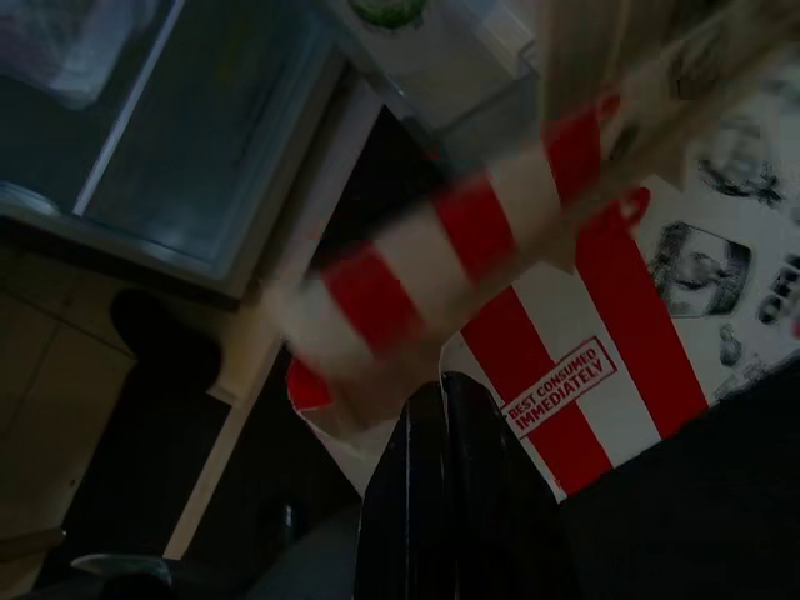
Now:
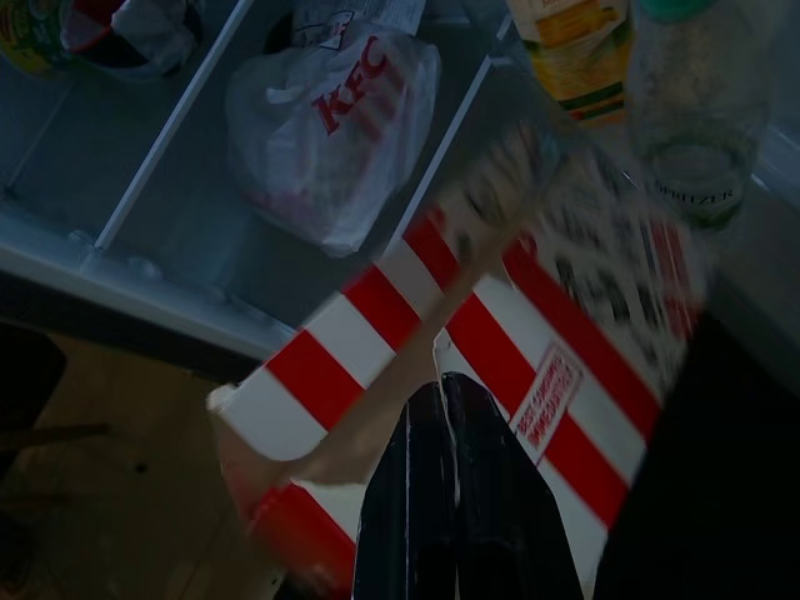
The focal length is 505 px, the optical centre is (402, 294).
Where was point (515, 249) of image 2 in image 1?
moved
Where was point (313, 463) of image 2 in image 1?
moved
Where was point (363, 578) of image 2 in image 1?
on the gripper
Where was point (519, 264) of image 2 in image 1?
moved
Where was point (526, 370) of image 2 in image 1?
moved
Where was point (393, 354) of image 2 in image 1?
moved
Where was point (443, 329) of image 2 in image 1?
moved
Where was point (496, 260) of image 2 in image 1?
moved
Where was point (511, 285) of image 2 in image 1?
moved
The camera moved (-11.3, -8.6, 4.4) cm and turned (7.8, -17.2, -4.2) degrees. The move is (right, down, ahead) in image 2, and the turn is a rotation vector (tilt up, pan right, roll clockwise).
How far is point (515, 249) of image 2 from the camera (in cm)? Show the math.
In image 1: it moved, so can't triangulate
Depth by eye ≈ 16.6 cm
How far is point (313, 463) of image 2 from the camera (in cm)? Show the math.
In image 1: it moved, so can't triangulate
Depth by eye ≈ 11.3 cm
